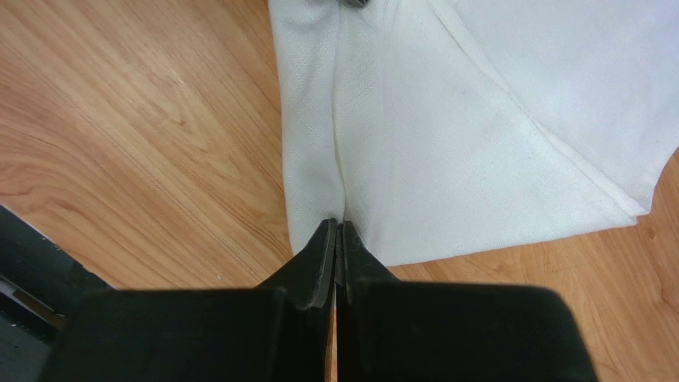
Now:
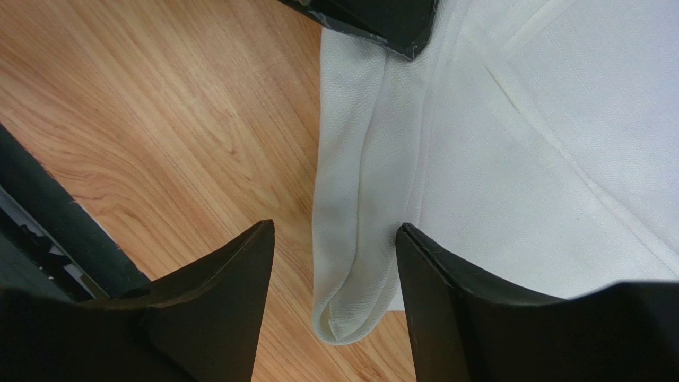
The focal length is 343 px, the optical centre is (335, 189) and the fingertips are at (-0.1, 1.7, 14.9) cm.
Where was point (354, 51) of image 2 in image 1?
out of view
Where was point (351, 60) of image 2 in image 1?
[303, 4]
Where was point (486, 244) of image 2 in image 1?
[451, 190]
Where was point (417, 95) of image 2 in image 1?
[372, 42]
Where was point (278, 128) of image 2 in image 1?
[230, 92]
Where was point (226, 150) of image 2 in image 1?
[174, 122]
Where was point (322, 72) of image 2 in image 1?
[274, 19]
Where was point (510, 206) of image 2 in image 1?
[469, 150]
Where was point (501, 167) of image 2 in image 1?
[457, 113]
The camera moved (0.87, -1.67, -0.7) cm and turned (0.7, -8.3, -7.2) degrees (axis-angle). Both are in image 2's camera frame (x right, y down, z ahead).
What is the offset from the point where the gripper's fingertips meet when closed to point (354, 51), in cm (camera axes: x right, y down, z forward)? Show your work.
In image 1: out of view, so can't triangulate
Depth ≈ 15.1 cm
Right of the camera = (x − centre x) × depth / focal length = (354 − 335) × 15.1 / 343 = 0.8 cm
Down from the camera = (y − centre y) × depth / focal length = (51 − 189) × 15.1 / 343 = -6.1 cm
From the fingertips = (right, down, depth) − fingertips = (0.8, -6.1, 15.1) − (-0.1, 1.7, 14.9) = (0.9, -7.8, 0.2) cm
Between the fingers? no
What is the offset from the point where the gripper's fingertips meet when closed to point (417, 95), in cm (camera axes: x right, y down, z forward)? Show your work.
In image 1: (372, 42)
Lens distortion: small
Without the rotation = (372, 42) rotated by (-0.7, 8.3, 7.2) degrees = (442, 52)
Parallax in y = 52 − 95 = -43 px
Pixels from centre = 52 − 189 = -137 px
Depth = (focal length × move down − pixels from centre × move ahead) / parallax = (343 × (-1.67) − (-137) × (-0.7)) / (-43) = (-572.81 − 95.9) / (-43) = -668.71 / (-43) = 15.6 cm
Right of the camera = (x − centre x) × depth / focal length = (417 − 335) × 15.6 / 343 = 3.7 cm
Down from the camera = (y − centre y) × depth / focal length = (95 − 189) × 15.6 / 343 = -4.3 cm
From the fingertips = (right, down, depth) − fingertips = (3.7, -4.3, 15.6) − (-0.1, 1.7, 14.9) = (3.8, -6.0, 0.7) cm
Between the fingers? no
